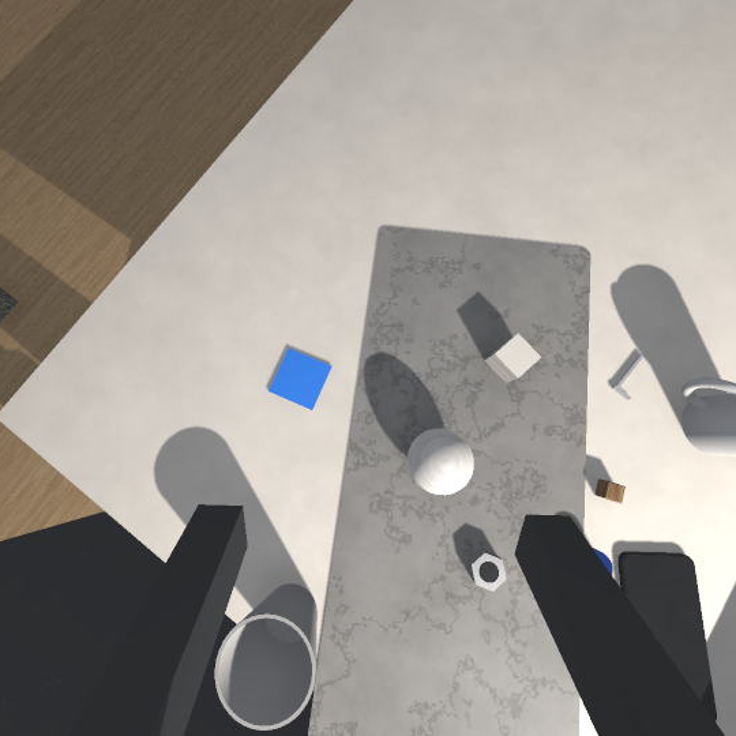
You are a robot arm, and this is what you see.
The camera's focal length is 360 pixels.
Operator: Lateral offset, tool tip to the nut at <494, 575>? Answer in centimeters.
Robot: Right: 13.5cm.
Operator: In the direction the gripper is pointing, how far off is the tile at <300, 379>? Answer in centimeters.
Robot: 30.5cm.
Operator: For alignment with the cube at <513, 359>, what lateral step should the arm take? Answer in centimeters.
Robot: Right: 16.0cm.
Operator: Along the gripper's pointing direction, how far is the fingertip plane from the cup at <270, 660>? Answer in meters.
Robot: 0.126m.
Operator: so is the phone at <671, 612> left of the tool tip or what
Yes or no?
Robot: No.
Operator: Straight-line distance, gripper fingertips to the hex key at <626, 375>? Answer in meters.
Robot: 0.431m.
